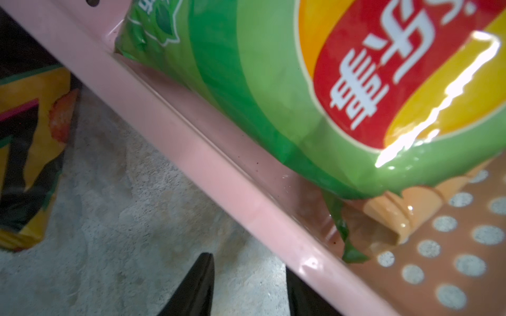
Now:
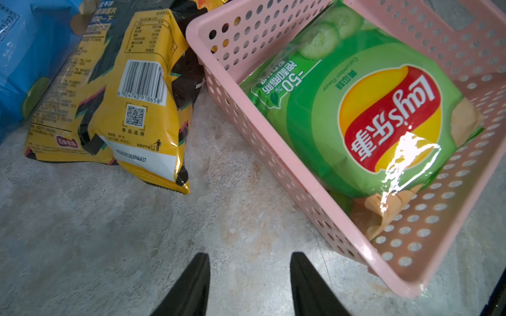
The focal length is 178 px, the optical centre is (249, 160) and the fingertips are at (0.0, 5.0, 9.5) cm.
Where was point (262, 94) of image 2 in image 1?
[142, 16]
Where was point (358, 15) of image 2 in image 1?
out of view
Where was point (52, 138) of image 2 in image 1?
out of view
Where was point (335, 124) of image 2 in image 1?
[291, 50]
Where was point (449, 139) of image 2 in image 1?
out of view
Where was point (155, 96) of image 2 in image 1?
out of view
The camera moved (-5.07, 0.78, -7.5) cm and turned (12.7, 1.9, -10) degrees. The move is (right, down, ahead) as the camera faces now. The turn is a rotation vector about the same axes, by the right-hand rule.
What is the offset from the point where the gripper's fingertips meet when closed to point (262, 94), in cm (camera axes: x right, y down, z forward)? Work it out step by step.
In image 1: (142, 16)
Lens distortion: small
With the camera's turn undone = (142, 16) rotated by (-12.7, -1.9, 10) degrees = (170, 56)
Parallax in x = 170 - 262 = -92 px
Pixels from centre = 170 - 249 = -79 px
Depth = (focal length * move right - pixels from centre * move ahead) / parallax = (178 * (-5.07) - (-79) * (-7.5)) / (-92) = (-902.46 - 592.5) / (-92) = -1494.96 / (-92) = 16.2 cm
Right of the camera ~ 1.2 cm
Down from the camera ~ -5.7 cm
Offset = (right, down, depth) - fingertips = (1.2, -5.7, 16.2) - (0.0, 5.0, 9.5) = (1.2, -10.7, 6.7) cm
Would closing now pinch that exact spot? no
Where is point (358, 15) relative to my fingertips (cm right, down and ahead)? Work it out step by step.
In image 1: out of view, so can't triangulate
Estimated depth ~ 17.0 cm
Right of the camera ~ 10.5 cm
Down from the camera ~ -13.0 cm
Offset = (right, down, depth) - fingertips = (10.5, -13.0, 17.0) - (0.0, 5.0, 9.5) = (10.5, -18.0, 7.5) cm
Would closing now pinch that exact spot? no
